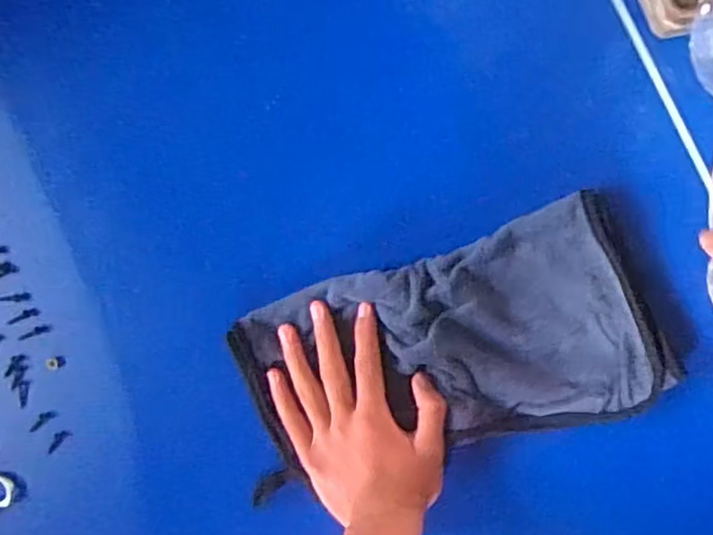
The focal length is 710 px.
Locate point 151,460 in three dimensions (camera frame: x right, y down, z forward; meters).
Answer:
(-0.196, 0.187, 0.687)

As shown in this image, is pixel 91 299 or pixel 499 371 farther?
pixel 91 299

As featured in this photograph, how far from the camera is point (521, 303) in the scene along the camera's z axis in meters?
0.525

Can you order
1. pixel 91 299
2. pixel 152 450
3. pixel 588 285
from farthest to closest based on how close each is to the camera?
pixel 152 450 > pixel 91 299 > pixel 588 285

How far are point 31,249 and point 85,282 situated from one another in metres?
0.050

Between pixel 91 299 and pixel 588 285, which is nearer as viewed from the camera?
pixel 588 285

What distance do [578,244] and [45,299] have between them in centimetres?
44.3

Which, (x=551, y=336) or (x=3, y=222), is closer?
(x=551, y=336)

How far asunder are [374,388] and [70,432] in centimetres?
29.5

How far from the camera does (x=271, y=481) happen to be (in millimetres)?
577

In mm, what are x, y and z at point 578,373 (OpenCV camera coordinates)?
(168, 80, 520)

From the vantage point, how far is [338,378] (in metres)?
0.553

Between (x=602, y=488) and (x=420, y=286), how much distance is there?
0.226 meters

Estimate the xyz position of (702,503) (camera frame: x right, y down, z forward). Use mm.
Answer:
(280, 191, 538)

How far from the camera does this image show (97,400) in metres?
0.651

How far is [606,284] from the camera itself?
1.682 ft

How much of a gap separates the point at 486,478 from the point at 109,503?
14.64 inches

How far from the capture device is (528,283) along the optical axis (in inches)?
20.57

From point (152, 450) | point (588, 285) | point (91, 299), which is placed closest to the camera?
point (588, 285)

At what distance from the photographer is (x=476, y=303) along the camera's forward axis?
52.8cm

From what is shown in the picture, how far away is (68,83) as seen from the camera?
1.954 ft

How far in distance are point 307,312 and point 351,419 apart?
91mm

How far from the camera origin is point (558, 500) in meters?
0.557
